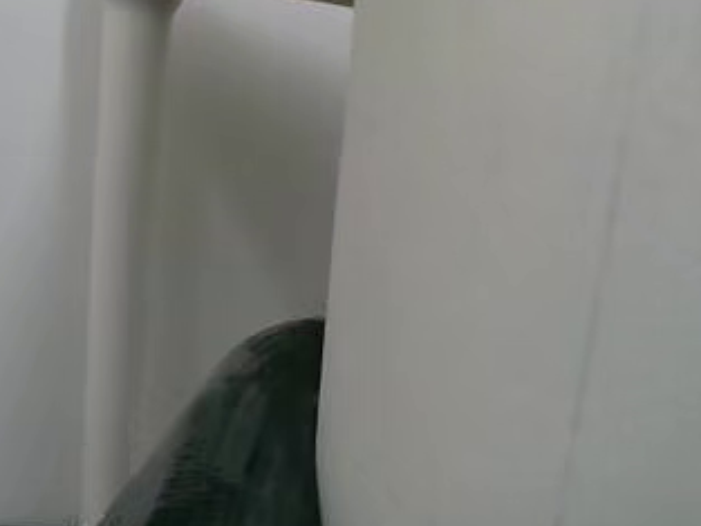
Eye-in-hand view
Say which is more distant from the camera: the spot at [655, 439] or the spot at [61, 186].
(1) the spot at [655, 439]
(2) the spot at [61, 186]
2
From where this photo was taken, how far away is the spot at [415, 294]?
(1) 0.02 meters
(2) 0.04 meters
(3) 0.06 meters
3
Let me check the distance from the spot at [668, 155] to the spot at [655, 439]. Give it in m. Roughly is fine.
0.02 meters
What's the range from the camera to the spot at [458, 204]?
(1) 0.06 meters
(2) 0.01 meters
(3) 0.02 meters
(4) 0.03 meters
1
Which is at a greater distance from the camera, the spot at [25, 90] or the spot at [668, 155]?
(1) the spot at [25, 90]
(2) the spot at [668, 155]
1
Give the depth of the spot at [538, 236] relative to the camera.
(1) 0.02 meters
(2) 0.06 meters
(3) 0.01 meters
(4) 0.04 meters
2
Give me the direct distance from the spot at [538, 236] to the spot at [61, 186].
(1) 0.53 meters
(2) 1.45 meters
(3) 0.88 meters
1
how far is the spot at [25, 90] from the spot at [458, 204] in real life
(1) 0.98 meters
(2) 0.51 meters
2
